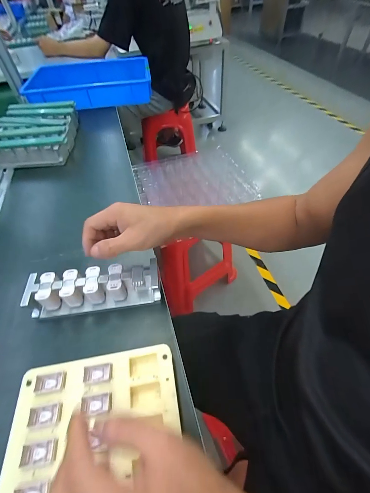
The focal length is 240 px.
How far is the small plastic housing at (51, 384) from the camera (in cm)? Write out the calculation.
Edges: (35, 384), (65, 380)
Actual size ≈ 3.6 cm
Apparent size = √((65 − 35)² + (384 − 380)²) = 30 px
Distance from the camera = focal length × actual size ÷ apparent size = 240 × 3.6 ÷ 30 = 28.8 cm
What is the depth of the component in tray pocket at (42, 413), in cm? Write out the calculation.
Edges: (28, 418), (61, 413)
Actual size ≈ 3.7 cm
Apparent size = √((61 − 28)² + (418 − 413)²) = 33 px
Distance from the camera = focal length × actual size ÷ apparent size = 240 × 3.7 ÷ 33 = 26.9 cm
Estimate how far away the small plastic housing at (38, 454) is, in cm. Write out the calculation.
Edges: (20, 457), (56, 451)
Actual size ≈ 3.7 cm
Apparent size = √((56 − 20)² + (457 − 451)²) = 36 px
Distance from the camera = focal length × actual size ÷ apparent size = 240 × 3.7 ÷ 36 = 24.7 cm
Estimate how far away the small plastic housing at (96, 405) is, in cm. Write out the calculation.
Edges: (80, 407), (111, 402)
Actual size ≈ 3.5 cm
Apparent size = √((111 − 80)² + (407 − 402)²) = 31 px
Distance from the camera = focal length × actual size ÷ apparent size = 240 × 3.5 ÷ 31 = 27.1 cm
